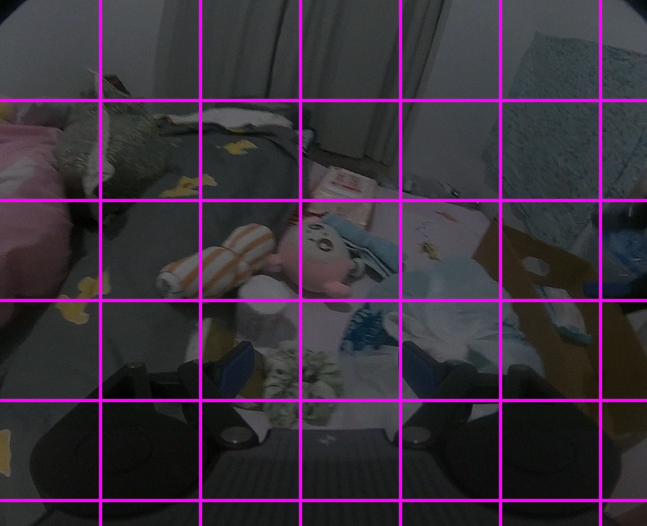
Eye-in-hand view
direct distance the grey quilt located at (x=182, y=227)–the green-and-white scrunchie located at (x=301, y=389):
205 mm
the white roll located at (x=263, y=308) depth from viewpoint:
270 mm
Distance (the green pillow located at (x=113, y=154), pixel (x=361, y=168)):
2055 mm
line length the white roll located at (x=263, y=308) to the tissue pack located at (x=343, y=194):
307 mm
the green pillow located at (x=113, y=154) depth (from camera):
318 mm
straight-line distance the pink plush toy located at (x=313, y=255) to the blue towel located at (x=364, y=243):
111 mm
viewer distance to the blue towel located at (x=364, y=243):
431 mm
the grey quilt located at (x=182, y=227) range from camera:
294 mm
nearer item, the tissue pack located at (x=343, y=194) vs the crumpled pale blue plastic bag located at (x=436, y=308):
The crumpled pale blue plastic bag
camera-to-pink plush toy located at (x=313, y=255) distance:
347 mm
